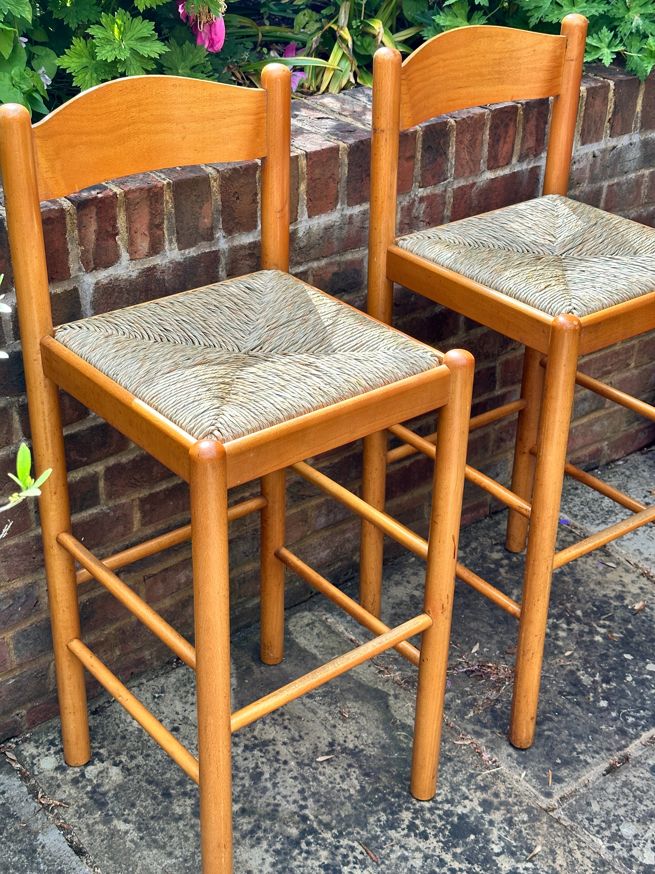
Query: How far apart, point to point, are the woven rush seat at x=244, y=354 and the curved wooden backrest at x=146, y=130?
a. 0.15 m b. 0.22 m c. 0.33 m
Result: c.
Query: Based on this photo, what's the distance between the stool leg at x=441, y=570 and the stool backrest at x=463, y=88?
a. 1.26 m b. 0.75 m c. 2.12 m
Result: b.
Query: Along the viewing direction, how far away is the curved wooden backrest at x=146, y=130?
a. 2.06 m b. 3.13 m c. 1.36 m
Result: a.
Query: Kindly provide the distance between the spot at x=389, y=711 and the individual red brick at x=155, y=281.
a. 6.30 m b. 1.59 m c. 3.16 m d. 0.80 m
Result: d.
